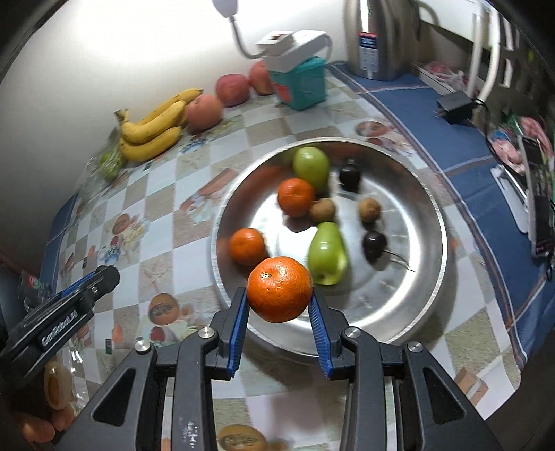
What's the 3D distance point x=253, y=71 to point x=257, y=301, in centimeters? 42.8 centimeters
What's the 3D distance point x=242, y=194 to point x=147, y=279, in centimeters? 17.1 centimeters
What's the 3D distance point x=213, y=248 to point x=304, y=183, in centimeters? 11.0 centimeters
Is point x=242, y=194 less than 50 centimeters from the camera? yes
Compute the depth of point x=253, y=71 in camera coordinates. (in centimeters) 32.6 centimeters
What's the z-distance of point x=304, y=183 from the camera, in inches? 8.1 inches
